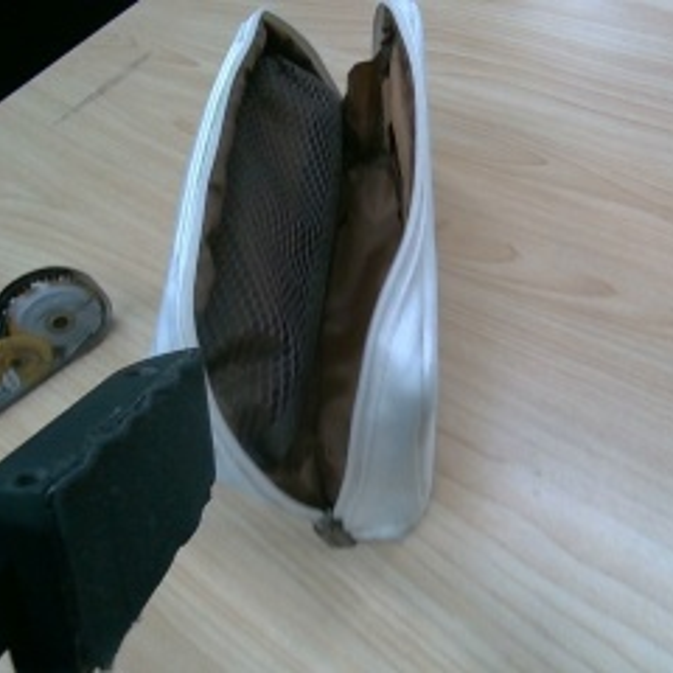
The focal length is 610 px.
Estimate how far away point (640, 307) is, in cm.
26.8
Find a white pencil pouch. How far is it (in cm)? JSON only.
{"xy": [301, 273], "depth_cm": 22.8}
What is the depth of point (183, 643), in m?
0.223
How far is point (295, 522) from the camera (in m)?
0.241
